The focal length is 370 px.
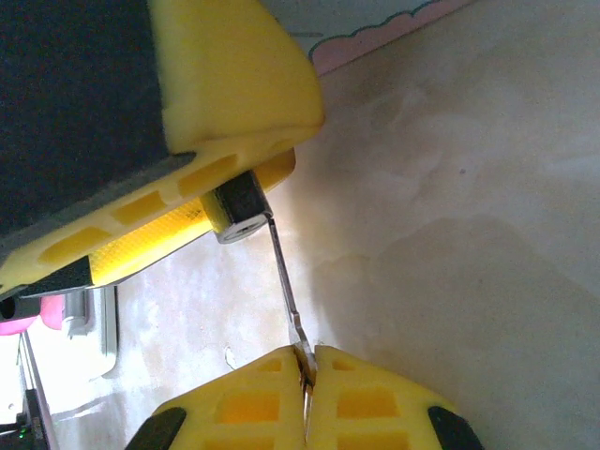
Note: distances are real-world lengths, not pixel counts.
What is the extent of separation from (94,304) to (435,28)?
9.78 inches

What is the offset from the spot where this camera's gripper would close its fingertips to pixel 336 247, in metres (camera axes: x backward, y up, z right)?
(-0.009, 0.030, 0.009)

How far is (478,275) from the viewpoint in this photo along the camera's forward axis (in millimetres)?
73

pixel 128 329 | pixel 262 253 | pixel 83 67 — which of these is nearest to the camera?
pixel 83 67

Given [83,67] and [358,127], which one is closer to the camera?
[83,67]

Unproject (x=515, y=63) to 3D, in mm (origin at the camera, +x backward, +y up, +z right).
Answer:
(-71, 32, 42)

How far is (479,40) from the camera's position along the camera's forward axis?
76mm

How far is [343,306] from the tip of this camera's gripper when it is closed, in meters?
0.02

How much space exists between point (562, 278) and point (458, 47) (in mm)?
52

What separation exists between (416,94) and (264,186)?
0.04 m

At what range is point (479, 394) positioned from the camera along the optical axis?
0.232ft

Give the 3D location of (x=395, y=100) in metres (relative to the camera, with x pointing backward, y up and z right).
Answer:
(-0.091, 0.032, 0.024)

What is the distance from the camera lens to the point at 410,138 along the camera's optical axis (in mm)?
87

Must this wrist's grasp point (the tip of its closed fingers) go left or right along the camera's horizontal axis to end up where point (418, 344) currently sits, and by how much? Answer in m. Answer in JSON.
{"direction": "right", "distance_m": 0.026}

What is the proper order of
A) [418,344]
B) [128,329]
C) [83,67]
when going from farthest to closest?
[128,329]
[418,344]
[83,67]

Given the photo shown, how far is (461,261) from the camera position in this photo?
0.248 ft

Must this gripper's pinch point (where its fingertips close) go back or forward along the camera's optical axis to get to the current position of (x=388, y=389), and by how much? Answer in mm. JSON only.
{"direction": "back", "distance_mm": 23}

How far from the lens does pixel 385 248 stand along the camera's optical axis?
0.295 feet

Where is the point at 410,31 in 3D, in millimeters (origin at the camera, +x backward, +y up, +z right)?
(-90, 49, 27)

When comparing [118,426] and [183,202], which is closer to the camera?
[183,202]

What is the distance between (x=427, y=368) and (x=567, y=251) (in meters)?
0.04

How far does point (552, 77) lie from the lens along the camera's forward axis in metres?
0.07

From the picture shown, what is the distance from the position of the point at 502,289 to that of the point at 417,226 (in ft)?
0.07

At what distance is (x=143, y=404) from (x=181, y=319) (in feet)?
0.22

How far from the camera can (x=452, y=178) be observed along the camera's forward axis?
0.08 metres

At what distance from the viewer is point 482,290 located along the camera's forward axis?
7.2cm
